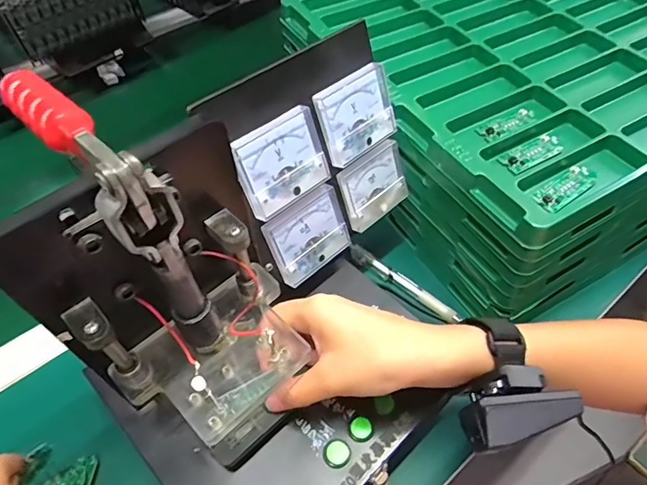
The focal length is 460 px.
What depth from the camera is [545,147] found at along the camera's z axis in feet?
1.260

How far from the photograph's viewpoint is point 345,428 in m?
0.323

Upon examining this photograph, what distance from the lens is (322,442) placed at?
31.8 cm

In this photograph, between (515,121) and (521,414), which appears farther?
(515,121)

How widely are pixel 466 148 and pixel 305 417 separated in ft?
0.800

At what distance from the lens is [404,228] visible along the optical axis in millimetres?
489

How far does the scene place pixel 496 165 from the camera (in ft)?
1.225

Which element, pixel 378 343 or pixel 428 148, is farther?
pixel 428 148

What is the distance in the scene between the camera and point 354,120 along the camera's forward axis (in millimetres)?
364

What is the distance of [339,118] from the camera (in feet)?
1.160

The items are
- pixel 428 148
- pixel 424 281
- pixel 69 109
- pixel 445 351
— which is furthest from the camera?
pixel 424 281

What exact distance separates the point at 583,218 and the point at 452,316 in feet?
0.465

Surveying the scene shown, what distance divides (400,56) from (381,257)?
0.792 ft

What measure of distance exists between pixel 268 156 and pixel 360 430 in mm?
201

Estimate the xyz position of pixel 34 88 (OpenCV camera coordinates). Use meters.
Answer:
(-0.127, -0.068, 0.214)

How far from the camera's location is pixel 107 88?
713 mm

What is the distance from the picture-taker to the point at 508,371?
0.884ft

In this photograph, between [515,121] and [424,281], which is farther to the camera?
[424,281]

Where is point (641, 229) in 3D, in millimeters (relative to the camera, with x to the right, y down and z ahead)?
(305, -12, 430)

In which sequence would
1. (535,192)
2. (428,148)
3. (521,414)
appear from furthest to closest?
(428,148)
(535,192)
(521,414)

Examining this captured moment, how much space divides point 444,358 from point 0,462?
0.891ft

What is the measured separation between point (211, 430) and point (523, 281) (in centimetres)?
25.0

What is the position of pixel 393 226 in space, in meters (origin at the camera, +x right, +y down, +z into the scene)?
(0.077, -0.017, 0.503)
